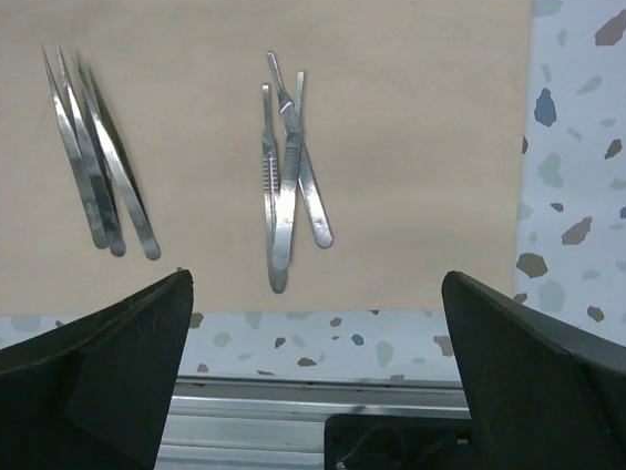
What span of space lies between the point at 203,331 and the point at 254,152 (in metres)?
0.137

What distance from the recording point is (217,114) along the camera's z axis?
0.876 feet

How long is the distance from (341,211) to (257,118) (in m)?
0.078

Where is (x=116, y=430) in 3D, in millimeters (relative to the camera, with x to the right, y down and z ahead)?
(-43, 42, 95)

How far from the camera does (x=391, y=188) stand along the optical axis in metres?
0.272

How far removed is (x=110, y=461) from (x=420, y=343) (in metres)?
0.246

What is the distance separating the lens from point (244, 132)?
269 millimetres

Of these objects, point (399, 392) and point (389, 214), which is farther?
point (399, 392)

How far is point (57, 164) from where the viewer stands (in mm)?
286

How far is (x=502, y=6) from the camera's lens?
235 mm

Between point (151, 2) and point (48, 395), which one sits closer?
point (48, 395)

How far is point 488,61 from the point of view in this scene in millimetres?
245

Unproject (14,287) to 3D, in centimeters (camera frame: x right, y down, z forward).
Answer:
(-21.7, 3.8, 31.8)

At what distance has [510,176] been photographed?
0.263 meters

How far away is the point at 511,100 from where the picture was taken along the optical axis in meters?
0.250

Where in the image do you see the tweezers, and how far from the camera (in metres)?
(96, 173), 0.282 metres

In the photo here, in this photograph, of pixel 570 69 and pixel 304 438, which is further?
pixel 304 438

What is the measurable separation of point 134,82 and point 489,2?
0.693 feet
